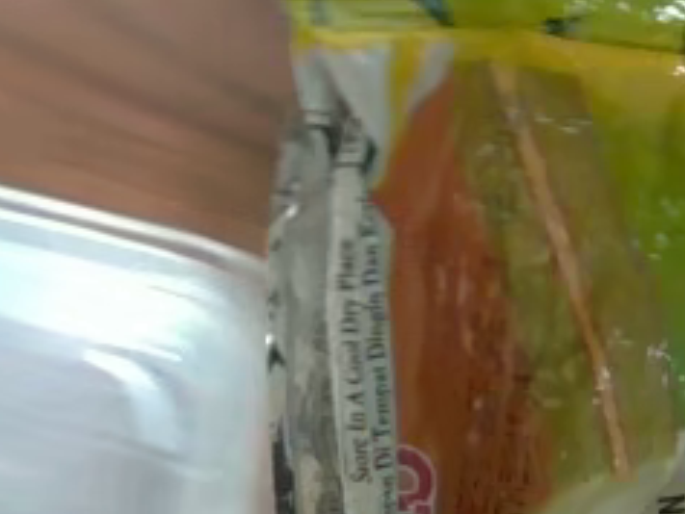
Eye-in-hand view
Operator: How far do you reckon point column 180, row 102 is from point column 195, row 483 in inches?
Robot: 4.5 in
Operator: How far do you reckon point column 197, row 371 is from point column 255, row 440 in inches?
Robot: 1.0 in
Operator: How far do you reckon point column 50, row 307 is from point column 1, row 10 in inches?
Robot: 3.6 in
Operator: I'm checking: point column 255, row 440 further than 6 in from the camera? Yes or no?
Robot: yes
Operator: At what distance from the camera does point column 197, row 371 appear in inches?
Robot: 10.7 in
Operator: Guess how far point column 218, row 408 is from the lens. Answer in inches.
Robot: 10.7 in
Operator: What distance separates point column 180, row 102 from the camera in inches?
Robot: 11.5 in
Operator: How far away does point column 195, row 483 sit from the point where this was shot in inches?
Robot: 10.4 in
